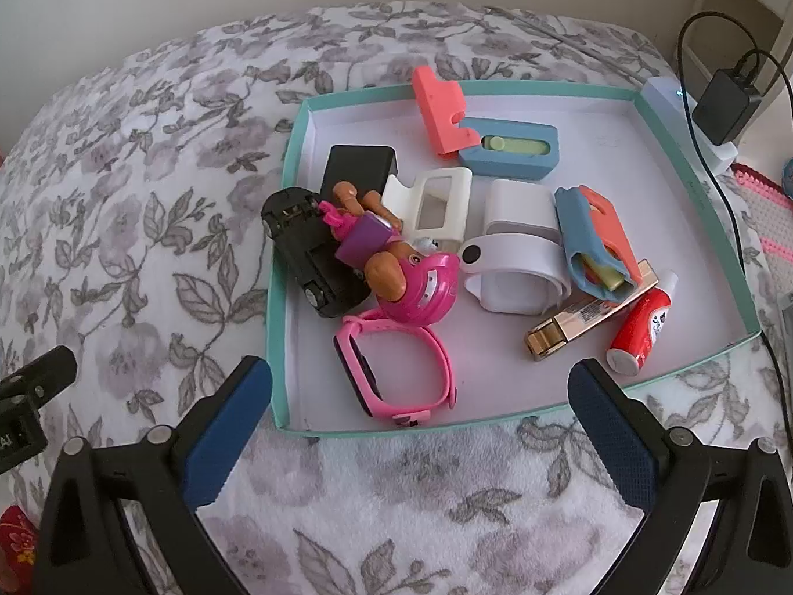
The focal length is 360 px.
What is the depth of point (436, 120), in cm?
22.7
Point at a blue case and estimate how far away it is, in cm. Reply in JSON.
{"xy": [483, 161], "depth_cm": 22.5}
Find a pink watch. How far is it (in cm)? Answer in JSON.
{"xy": [373, 321], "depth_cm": 17.7}
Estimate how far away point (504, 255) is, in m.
0.159
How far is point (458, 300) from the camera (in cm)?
19.7
